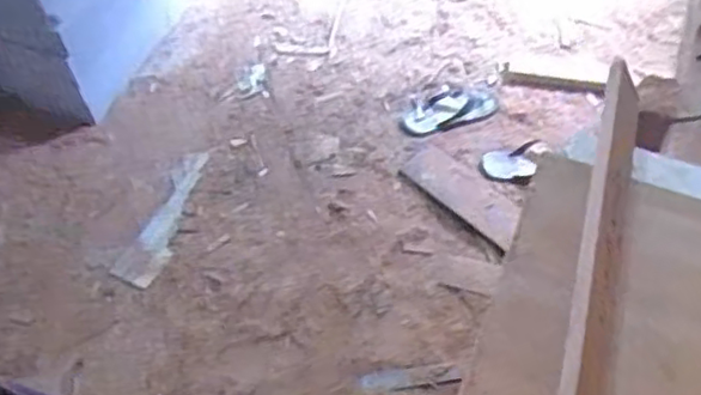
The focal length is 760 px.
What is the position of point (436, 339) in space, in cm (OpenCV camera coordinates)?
(18.1, 30.1, 158.8)

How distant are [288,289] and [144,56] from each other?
2.563 ft

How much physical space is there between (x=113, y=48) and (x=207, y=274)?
56.5cm

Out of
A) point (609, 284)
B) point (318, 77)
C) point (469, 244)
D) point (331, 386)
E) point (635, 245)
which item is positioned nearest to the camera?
point (609, 284)

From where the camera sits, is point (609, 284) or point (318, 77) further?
point (318, 77)

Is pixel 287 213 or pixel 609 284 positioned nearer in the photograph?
pixel 609 284

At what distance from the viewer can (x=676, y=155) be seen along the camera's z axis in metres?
0.964

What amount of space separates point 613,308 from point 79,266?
1.243 m

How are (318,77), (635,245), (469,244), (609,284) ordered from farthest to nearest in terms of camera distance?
(318,77), (469,244), (635,245), (609,284)

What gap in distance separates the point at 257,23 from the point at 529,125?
0.812 metres

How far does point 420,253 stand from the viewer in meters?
1.719

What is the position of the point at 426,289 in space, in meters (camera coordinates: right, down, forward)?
(0.170, 0.204, 1.676)

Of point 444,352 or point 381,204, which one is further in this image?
point 381,204

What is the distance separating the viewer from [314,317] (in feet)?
5.256

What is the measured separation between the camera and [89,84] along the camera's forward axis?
71.56 inches

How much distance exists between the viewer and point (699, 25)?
3.547ft

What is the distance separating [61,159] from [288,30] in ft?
2.397

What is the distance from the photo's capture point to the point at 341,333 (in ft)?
5.228

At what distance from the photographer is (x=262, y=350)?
1.567 m

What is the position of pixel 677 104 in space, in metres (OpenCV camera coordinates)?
(0.455, -0.130, 1.022)

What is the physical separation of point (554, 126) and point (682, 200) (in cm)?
113.3

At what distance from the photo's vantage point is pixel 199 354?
1.553 meters

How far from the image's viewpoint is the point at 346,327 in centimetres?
160.0
